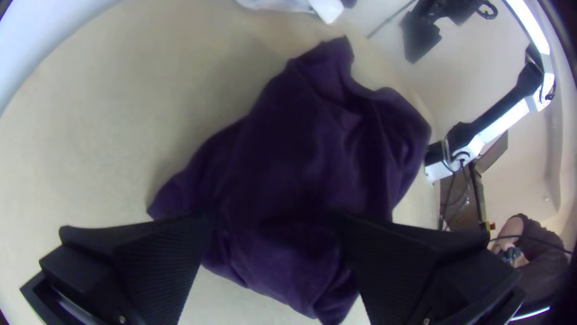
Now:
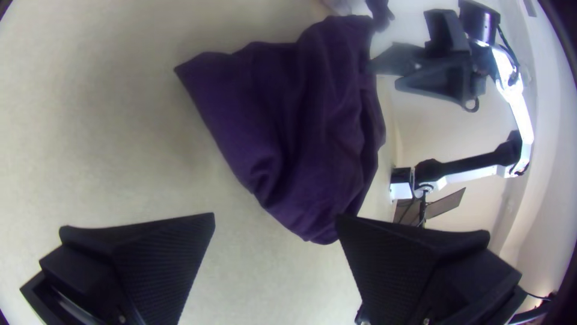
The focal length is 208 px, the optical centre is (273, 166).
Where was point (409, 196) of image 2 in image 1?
[448, 173]
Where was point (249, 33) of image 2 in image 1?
[188, 119]
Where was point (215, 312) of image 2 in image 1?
out of view
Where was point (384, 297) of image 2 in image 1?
on the gripper
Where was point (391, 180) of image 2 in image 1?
[425, 164]
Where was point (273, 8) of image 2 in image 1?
[209, 67]
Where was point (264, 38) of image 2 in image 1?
[206, 112]
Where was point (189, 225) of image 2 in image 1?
on the gripper
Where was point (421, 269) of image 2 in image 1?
on the gripper
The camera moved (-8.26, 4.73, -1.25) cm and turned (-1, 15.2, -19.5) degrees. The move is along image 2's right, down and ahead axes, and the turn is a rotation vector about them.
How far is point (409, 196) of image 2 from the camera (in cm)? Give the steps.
Same point in image 1: (448, 173)
Lens distortion: too large to triangulate
Estimated depth ≈ 45.2 cm
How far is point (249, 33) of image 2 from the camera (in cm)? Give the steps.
Same point in image 1: (188, 119)
Lens distortion: too large to triangulate
Estimated depth ≈ 16.9 cm
